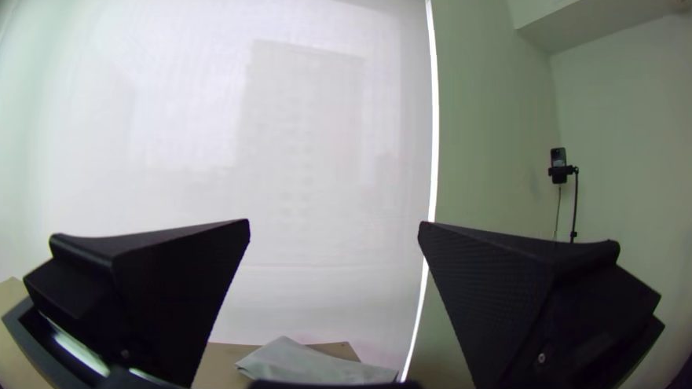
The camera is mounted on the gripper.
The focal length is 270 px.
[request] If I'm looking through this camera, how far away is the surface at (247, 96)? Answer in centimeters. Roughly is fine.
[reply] About 62cm.
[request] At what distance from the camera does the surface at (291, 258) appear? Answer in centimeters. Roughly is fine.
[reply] About 69cm.
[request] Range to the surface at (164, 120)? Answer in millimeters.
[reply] It's about 549mm away.
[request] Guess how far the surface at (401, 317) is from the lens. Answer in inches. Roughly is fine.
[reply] Close to 32in.
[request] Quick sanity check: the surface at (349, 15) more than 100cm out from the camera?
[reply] No.
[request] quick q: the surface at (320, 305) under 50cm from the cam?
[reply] No.
